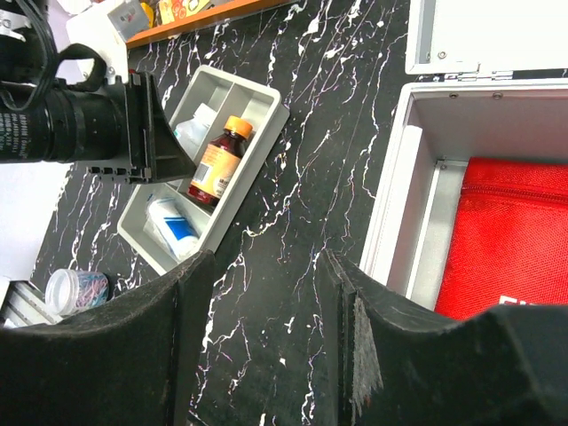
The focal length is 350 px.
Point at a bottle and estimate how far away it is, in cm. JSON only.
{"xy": [224, 154], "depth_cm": 36.8}
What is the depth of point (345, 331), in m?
0.09
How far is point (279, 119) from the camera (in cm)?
37.1
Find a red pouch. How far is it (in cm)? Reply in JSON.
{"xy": [508, 256], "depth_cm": 23.0}
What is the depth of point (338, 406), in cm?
10.7
